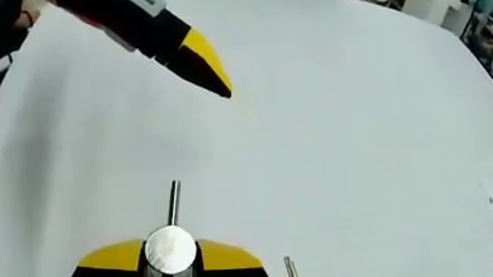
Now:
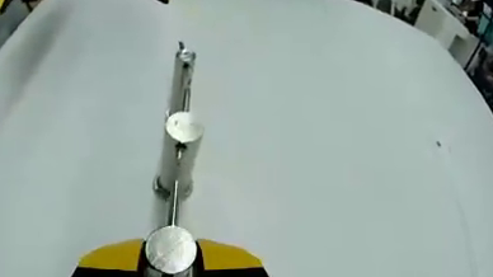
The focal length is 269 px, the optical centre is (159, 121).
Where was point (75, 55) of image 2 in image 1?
[74, 205]
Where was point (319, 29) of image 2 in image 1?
[374, 72]
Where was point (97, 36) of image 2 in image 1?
[99, 155]
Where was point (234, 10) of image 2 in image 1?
[280, 62]
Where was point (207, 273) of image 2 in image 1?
on the gripper
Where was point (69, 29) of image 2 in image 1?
[53, 141]
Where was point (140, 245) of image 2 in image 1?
on the gripper
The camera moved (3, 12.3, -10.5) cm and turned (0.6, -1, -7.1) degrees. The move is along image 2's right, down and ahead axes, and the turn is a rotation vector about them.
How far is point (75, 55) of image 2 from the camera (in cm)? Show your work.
Match in image 1: (74, 205)
Lens distortion: too large to triangulate
Depth ~ 27.5 cm
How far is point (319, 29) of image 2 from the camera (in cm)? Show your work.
Match in image 1: (374, 72)
Lens distortion: too large to triangulate
Depth ~ 36.3 cm
